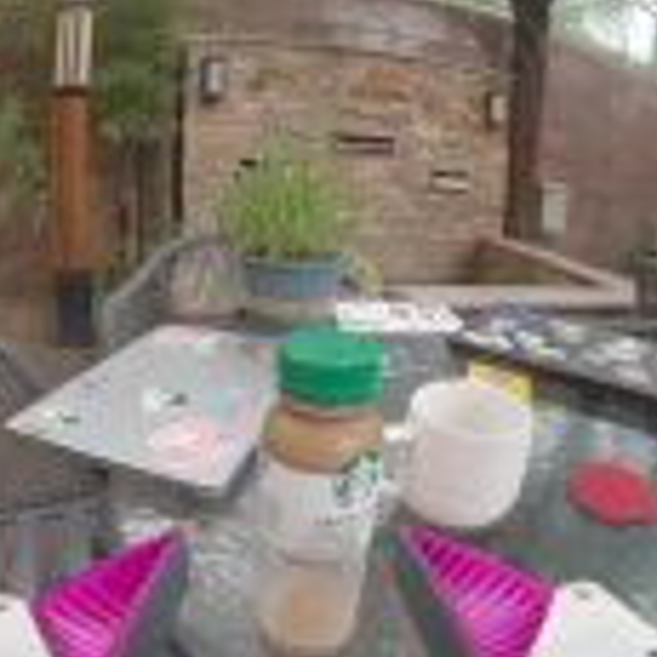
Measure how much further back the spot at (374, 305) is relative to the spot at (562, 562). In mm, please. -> The spot at (374, 305) is farther by 579 millimetres.
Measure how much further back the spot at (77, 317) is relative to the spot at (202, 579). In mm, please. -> The spot at (77, 317) is farther by 1873 millimetres.
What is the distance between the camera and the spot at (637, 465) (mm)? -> I'd say 401 millimetres.
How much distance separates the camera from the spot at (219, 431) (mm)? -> It's about 424 millimetres away.
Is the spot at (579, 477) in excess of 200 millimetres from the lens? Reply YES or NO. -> YES
